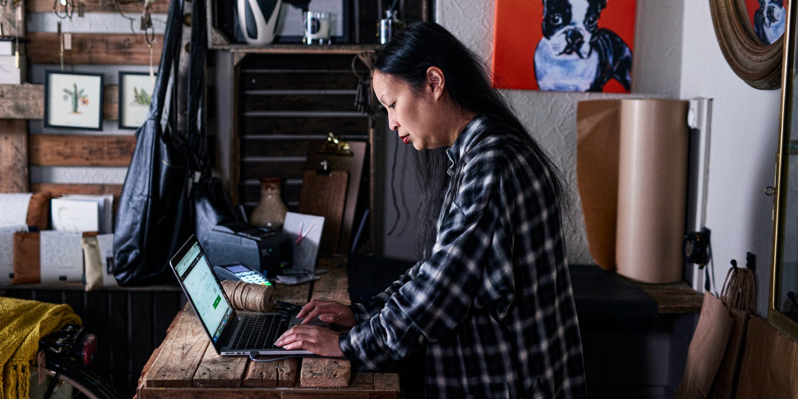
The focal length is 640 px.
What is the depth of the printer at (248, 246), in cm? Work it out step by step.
Edges: (207, 239), (292, 257)
Real size ≈ 34.7 cm
Apparent size = √((292 − 207)² + (257 − 239)²) = 87 px
Distance = focal length × real size ÷ apparent size = 640 × 34.7 ÷ 87 = 255.3 cm
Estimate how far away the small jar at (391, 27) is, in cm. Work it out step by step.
Edges: (402, 20), (380, 43)
Real size ≈ 13.9 cm
Apparent size = √((402 − 380)² + (43 − 20)²) = 32 px
Distance = focal length × real size ÷ apparent size = 640 × 13.9 ÷ 32 = 278.0 cm
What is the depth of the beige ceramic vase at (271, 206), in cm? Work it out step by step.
Edges: (269, 177), (269, 228)
Real size ≈ 23.6 cm
Apparent size = 228 − 177 = 51 px
Distance = focal length × real size ÷ apparent size = 640 × 23.6 ÷ 51 = 296.2 cm
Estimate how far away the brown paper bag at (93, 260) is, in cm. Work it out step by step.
Edges: (90, 236), (94, 289)
Real size ≈ 22.6 cm
Apparent size = √((94 − 90)² + (289 − 236)²) = 53 px
Distance = focal length × real size ÷ apparent size = 640 × 22.6 ÷ 53 = 272.9 cm
